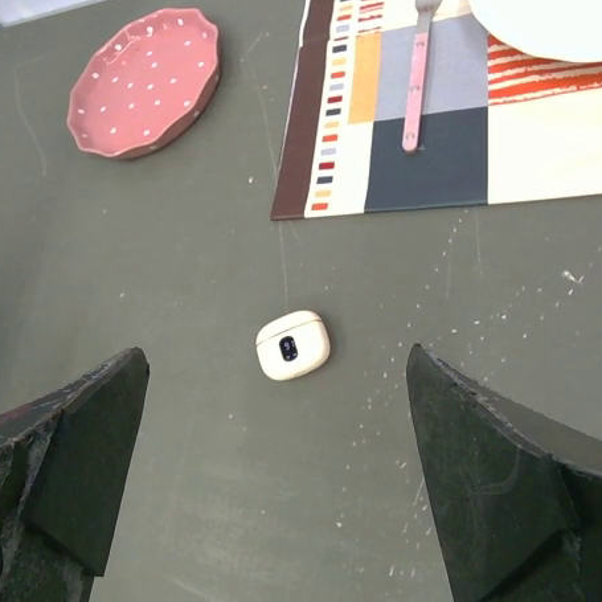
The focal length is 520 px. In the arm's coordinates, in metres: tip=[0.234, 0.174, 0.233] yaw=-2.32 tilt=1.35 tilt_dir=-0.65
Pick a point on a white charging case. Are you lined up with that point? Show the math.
White charging case: pixel (294, 347)
Where the gripper would land, going straight down: (417, 460)
Gap right in the picture ≈ -0.073 m
Gap up in the picture ≈ 0.078 m
Picture right, in the arm's axes = (cos(yaw), sin(yaw)) = (cos(-2.32), sin(-2.32)) = (-0.681, -0.732)
Picture up, in the arm's axes = (-sin(yaw), cos(yaw)) = (0.732, -0.681)
Move = gap right · picture right + gap up · picture up = -0.073 · (-0.681, -0.732) + 0.078 · (0.732, -0.681) = (0.107, 0.000) m
New position = tip + move = (0.234, 0.174) + (0.107, 0.000) = (0.341, 0.174) m
Distance to move = √(0.107² + 0.000²) = 0.107 m
Lined up (within 0.02 m)? 0.107 ≥ 0.02, so no
